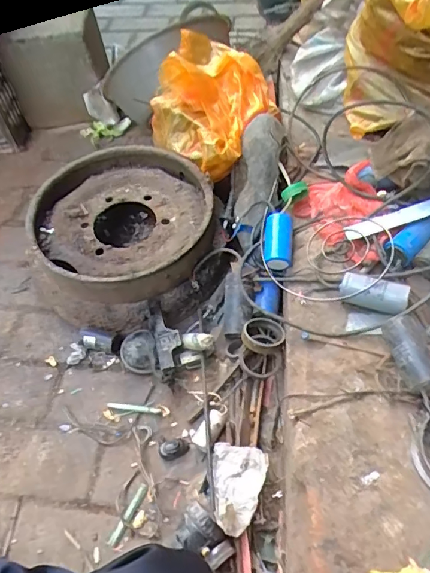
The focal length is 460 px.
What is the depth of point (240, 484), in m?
0.71
